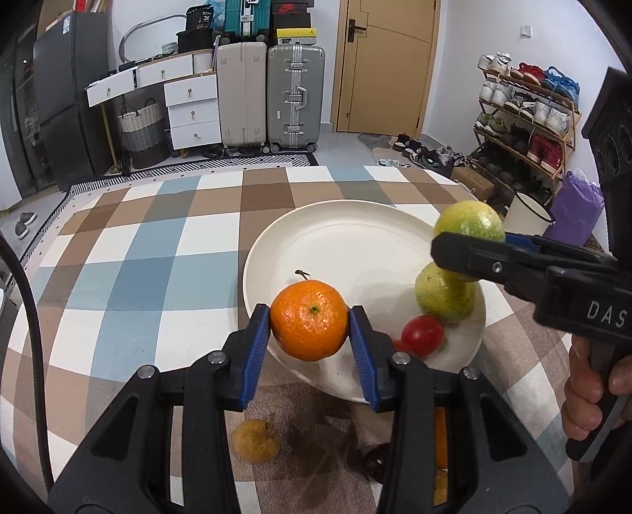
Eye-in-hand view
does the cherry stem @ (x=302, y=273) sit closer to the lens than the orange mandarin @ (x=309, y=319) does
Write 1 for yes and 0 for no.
0
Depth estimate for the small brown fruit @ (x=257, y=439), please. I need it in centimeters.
The camera is 9.9 cm from the small brown fruit @ (x=257, y=439).
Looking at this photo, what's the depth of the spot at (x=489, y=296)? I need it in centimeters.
Looks like 21.3 cm.
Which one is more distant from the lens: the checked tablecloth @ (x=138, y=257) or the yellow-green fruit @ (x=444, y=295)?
The checked tablecloth is more distant.
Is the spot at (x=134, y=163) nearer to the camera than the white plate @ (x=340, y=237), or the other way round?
Pretty sure it's the white plate @ (x=340, y=237).
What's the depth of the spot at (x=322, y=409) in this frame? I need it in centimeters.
About 13.6 cm.
